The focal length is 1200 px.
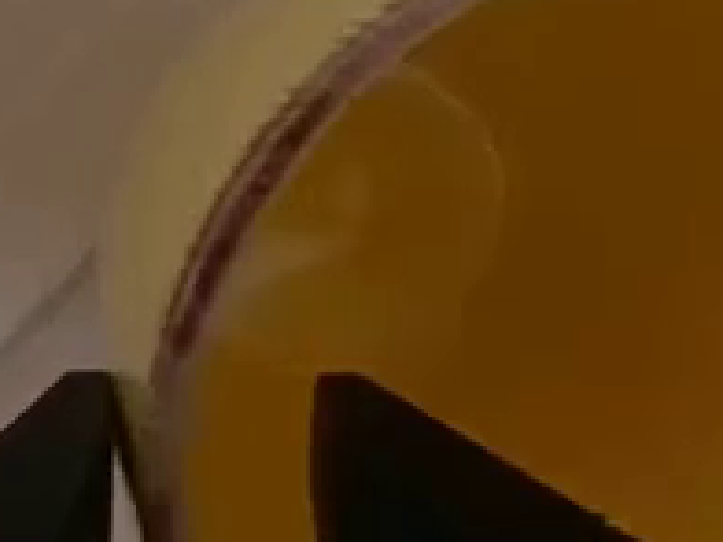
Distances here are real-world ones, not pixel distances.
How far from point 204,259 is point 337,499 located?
0.076 feet

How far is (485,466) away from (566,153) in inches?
3.87

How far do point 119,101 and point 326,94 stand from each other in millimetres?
100

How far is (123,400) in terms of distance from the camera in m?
0.098

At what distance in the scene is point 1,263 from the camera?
0.182 meters

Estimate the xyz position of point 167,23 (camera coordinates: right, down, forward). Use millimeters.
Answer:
(-30, -38, 181)

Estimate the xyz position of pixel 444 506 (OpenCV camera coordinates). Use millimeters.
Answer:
(5, 15, 80)

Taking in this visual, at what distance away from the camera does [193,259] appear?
0.087m

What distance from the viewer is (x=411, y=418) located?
0.097 m

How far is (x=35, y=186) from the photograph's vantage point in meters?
0.181

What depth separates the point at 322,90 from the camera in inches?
3.49

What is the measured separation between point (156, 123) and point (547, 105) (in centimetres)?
5.8

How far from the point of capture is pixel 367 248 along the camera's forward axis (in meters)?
0.191

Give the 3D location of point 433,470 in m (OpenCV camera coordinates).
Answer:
(0.005, 0.014, 0.087)

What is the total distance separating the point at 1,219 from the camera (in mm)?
180

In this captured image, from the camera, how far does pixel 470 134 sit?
0.190 m
